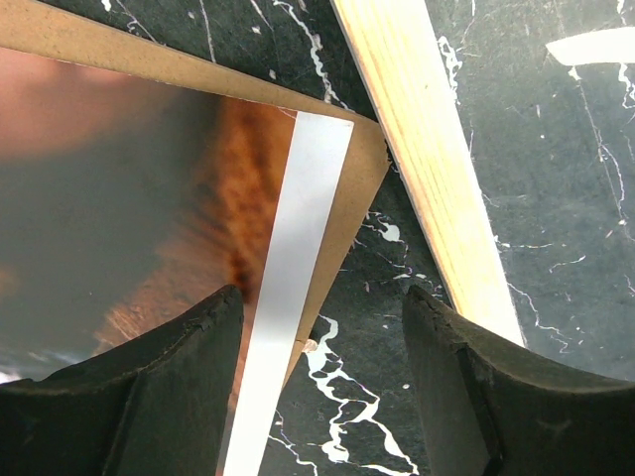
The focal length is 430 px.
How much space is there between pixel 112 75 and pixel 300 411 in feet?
0.501

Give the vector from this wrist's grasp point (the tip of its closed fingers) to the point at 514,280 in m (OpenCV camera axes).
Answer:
(0.071, -0.004, 0.006)

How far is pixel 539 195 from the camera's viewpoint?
136 mm

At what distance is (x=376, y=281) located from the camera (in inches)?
6.06

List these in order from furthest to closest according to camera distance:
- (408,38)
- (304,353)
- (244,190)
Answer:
(304,353), (244,190), (408,38)

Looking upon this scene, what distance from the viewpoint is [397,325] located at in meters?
0.166

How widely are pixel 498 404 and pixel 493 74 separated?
8.8 cm

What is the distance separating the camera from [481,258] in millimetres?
138

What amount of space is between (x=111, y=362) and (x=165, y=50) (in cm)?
7.5

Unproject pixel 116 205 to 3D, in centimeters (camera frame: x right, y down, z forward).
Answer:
(-6.1, -1.0, 13.1)

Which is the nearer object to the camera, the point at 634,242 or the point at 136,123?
the point at 136,123

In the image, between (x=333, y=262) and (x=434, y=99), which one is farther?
(x=333, y=262)

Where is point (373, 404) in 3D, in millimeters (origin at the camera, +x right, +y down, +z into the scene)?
(26, 75, 193)

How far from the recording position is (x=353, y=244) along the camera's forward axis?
0.145m

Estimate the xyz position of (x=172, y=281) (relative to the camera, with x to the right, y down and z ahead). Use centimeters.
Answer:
(-5.0, 1.5, 14.7)

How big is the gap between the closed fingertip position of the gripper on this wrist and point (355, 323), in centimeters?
2.5

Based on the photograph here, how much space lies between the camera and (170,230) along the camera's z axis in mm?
136

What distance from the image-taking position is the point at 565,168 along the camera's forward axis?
0.131m

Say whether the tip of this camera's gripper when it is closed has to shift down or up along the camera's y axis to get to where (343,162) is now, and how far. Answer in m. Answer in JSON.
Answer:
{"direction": "up", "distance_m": 0.041}

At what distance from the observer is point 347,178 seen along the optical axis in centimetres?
12.8

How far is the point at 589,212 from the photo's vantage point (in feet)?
0.461

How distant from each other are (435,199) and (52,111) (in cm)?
10.8

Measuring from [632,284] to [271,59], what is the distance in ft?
0.506

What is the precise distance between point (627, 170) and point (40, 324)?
0.207 m

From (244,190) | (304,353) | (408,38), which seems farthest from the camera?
(304,353)

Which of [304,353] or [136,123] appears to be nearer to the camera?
[136,123]

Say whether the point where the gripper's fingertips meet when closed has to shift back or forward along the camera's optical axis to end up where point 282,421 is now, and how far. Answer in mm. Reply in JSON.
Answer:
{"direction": "forward", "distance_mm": 48}
